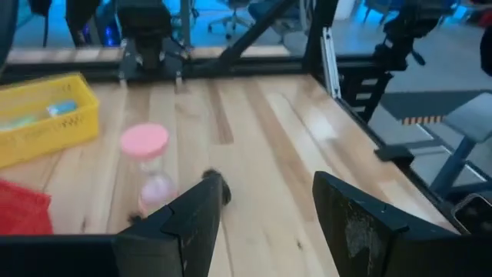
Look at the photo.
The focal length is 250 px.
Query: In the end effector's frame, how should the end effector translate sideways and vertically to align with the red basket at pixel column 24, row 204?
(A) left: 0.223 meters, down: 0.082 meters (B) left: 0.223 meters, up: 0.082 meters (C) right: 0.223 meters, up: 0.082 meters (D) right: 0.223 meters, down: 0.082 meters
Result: A
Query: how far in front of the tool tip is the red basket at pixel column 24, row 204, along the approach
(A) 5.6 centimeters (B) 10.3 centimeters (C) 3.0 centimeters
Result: B
